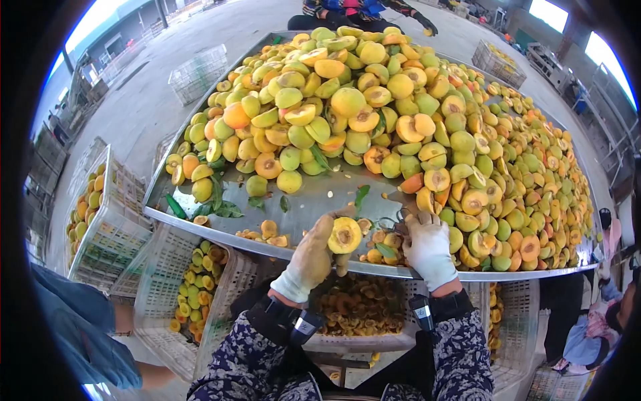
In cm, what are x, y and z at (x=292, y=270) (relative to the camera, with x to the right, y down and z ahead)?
(-6.3, 9.6, 27.7)

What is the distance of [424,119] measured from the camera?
387 mm

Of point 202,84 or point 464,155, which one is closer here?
point 464,155

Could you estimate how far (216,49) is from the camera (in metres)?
1.253

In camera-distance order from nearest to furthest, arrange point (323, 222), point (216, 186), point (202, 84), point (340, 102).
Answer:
point (323, 222), point (340, 102), point (216, 186), point (202, 84)

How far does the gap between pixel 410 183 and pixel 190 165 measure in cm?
55.9

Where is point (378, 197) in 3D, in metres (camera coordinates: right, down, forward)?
(0.096, -0.013, 0.469)

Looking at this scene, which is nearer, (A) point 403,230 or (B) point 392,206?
(A) point 403,230

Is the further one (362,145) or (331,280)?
(331,280)

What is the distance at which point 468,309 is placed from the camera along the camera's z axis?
0.260 metres

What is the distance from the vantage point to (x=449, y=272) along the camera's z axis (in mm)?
296

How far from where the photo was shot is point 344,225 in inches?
12.16

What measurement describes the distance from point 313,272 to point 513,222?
1.824ft

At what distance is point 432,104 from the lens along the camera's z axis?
0.404 meters

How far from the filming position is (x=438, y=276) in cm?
29.3

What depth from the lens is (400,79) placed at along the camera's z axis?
1.261 feet

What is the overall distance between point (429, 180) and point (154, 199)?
752 millimetres

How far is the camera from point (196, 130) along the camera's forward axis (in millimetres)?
468

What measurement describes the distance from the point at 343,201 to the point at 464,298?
0.329 m

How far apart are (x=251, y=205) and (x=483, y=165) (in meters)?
0.582

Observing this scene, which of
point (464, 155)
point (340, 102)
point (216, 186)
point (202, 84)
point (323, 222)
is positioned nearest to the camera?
point (323, 222)

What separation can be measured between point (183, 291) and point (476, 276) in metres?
1.026

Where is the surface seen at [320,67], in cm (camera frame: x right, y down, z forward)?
(-3.4, -28.1, 35.9)
